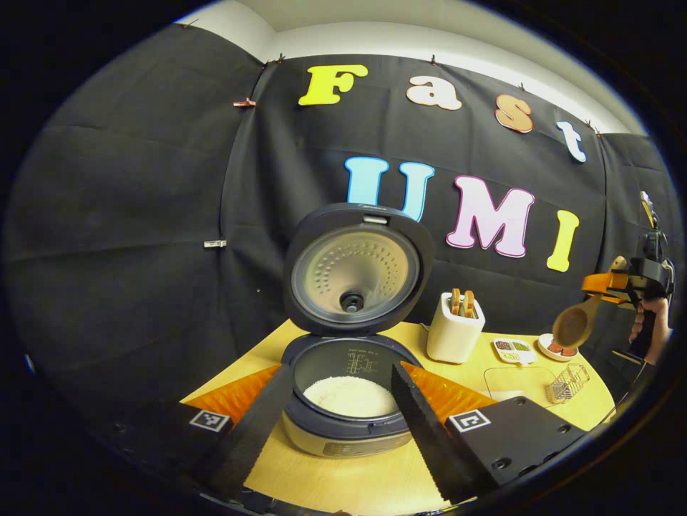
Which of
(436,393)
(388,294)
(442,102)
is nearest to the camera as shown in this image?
(436,393)

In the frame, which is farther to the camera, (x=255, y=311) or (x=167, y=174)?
(x=255, y=311)

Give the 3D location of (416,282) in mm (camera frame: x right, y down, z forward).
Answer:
(116, 43, 351)

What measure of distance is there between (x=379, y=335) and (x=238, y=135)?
1.004 metres

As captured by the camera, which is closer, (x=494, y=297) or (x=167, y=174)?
(x=167, y=174)

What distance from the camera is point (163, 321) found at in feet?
1.877

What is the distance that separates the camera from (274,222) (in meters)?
0.837

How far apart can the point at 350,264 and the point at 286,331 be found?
41.1 cm

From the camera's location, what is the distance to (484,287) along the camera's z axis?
74.6 centimetres

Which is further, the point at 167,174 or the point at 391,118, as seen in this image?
the point at 391,118

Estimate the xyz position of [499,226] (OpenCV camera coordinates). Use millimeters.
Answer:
(583, -134, 704)

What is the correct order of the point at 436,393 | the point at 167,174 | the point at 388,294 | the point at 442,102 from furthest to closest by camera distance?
1. the point at 442,102
2. the point at 167,174
3. the point at 388,294
4. the point at 436,393

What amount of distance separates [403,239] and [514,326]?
0.862 metres

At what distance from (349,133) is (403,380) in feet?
2.908

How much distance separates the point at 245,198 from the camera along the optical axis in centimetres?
83.9

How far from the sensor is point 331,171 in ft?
2.564

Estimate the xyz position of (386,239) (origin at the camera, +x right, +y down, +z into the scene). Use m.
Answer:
(0.058, -0.028, 0.307)

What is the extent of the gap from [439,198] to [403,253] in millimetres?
537

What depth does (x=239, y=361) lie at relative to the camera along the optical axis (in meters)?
0.445

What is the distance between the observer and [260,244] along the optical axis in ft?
2.800

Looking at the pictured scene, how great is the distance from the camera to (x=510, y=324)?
29.07 inches

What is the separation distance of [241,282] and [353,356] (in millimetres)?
668

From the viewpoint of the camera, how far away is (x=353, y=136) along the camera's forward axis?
2.458 ft
